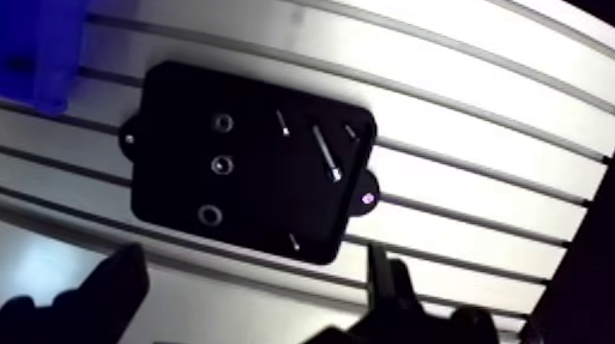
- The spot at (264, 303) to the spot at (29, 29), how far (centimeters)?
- Approximately 36.2 centimeters.
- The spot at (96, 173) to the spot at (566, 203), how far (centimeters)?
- Approximately 47.1 centimeters.
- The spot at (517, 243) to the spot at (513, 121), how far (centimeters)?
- Approximately 12.8 centimeters.
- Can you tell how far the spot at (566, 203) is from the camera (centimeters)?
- Approximately 40.8 centimeters.
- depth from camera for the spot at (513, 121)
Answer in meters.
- Approximately 0.389 meters.
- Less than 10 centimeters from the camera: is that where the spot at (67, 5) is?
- Nope.
